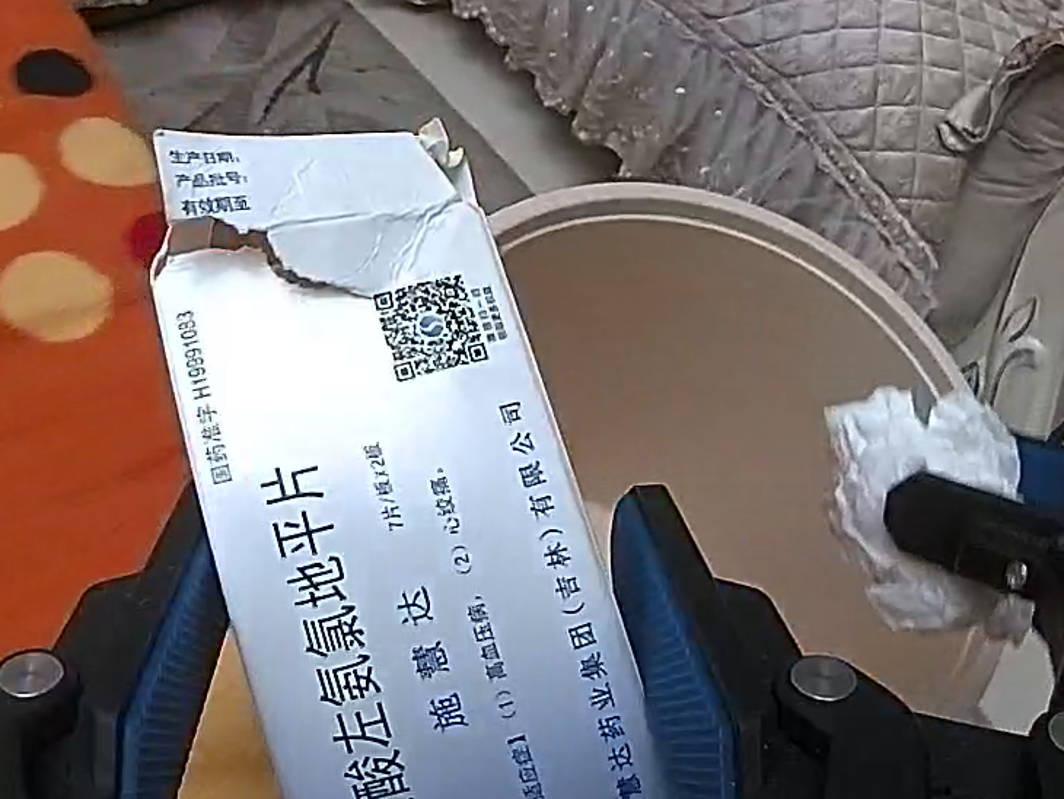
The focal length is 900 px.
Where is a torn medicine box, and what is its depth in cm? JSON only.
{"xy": [440, 672], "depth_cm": 9.3}
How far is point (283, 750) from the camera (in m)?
0.09
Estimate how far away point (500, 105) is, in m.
1.06
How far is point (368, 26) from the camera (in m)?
1.16
